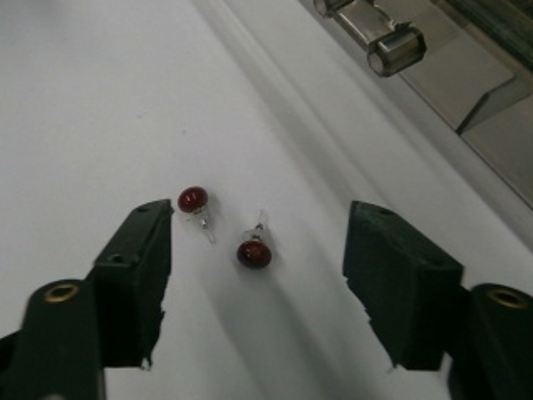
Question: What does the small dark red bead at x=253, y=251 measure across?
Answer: 0.4 in.

